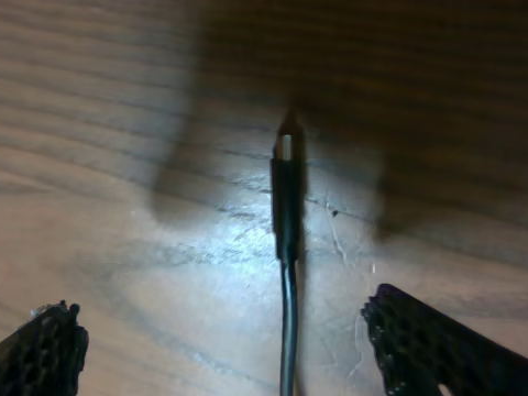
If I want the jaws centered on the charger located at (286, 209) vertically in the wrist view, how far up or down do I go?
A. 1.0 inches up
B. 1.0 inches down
A
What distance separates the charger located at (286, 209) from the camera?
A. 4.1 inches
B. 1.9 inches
A
